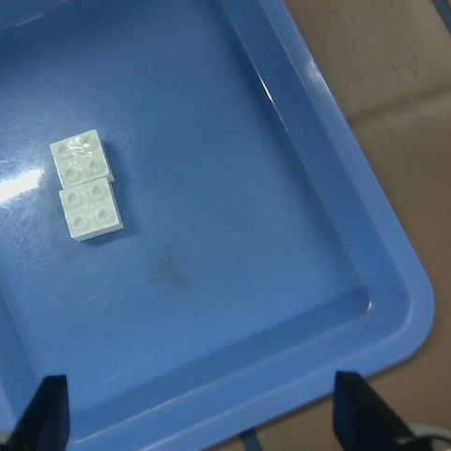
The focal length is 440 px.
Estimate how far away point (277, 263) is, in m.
0.283
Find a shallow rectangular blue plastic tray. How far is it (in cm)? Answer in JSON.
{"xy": [261, 272], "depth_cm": 28.3}
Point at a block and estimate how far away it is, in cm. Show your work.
Position in the image: (90, 207)
Opposite edges: (82, 183), (98, 235)
Size in pixels = √((98 - 82)² + (235 - 183)²) = 54 px
True size ≈ 3.4 cm
Depth = focal length × true size / size in pixels = 440 × 3.4 / 54 = 27.7 cm
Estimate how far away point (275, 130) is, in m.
0.296
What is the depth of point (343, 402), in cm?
13.7
